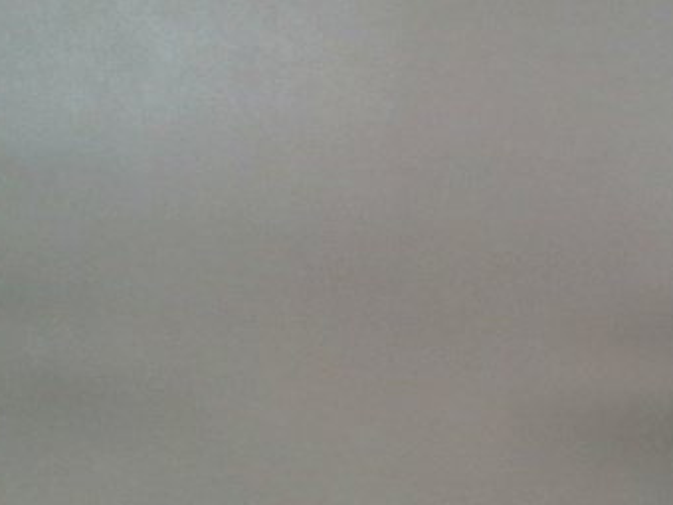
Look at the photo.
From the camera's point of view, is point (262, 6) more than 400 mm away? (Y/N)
Y
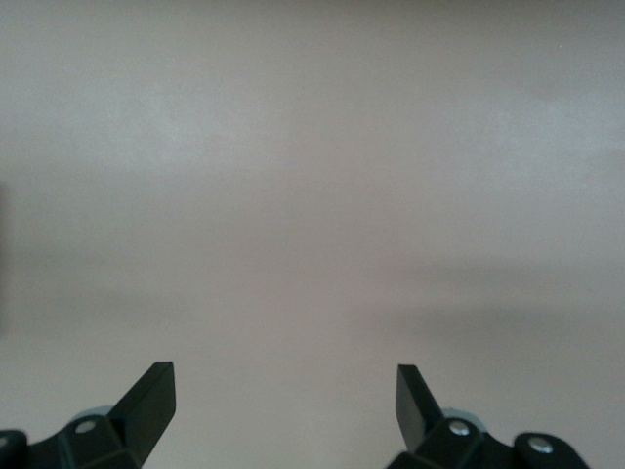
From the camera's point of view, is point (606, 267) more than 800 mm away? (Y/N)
N
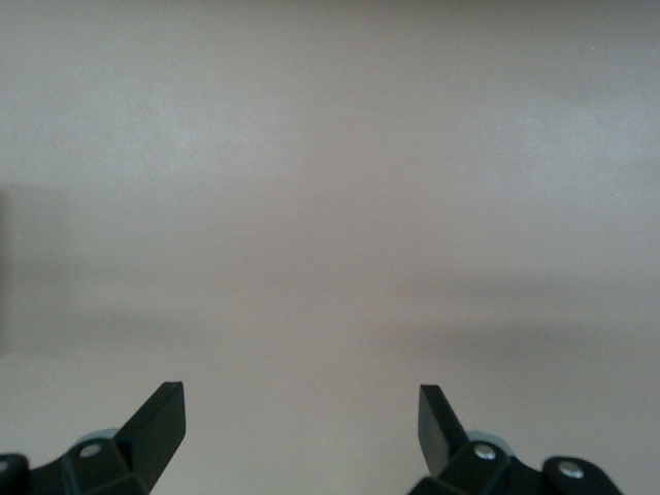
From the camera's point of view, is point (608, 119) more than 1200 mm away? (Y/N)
N
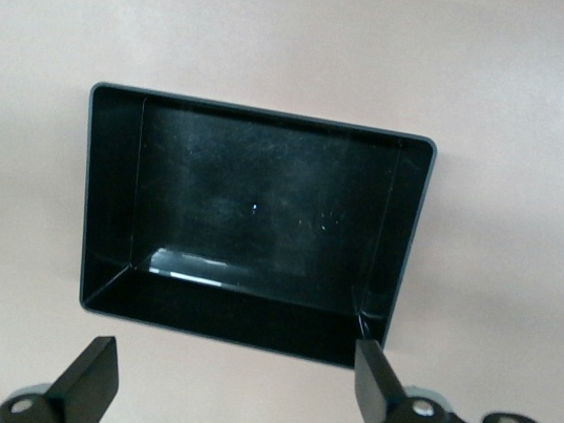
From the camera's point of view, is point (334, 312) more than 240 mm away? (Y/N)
Y
